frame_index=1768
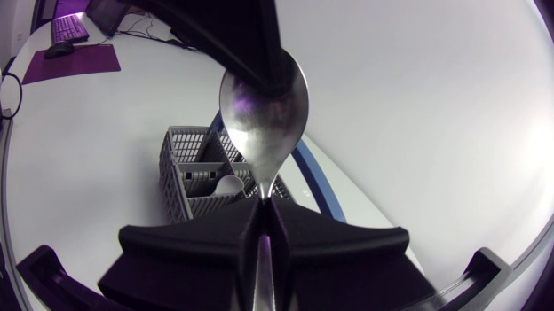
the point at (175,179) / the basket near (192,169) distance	1.2 inches
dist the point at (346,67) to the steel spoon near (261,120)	25.8 inches
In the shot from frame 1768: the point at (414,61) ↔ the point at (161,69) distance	33.4 inches
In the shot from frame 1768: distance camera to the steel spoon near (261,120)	4.0 inches
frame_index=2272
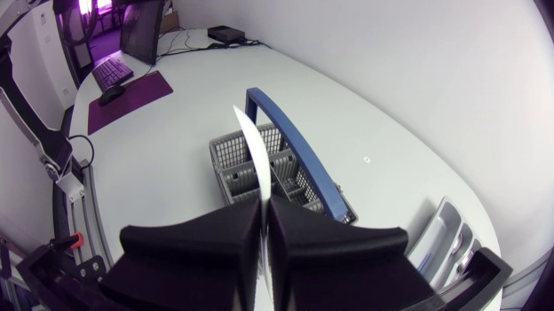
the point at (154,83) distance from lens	25.4 inches
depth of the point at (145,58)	29.0 inches
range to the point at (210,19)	47.5 inches
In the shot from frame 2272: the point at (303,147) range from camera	7.7 inches
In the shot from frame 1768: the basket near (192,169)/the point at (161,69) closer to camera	the basket near (192,169)
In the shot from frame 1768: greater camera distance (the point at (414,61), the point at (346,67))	the point at (346,67)
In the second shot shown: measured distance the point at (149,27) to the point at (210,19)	27.9 inches
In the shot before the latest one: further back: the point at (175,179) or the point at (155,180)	the point at (155,180)
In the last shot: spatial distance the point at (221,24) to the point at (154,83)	31.8 inches
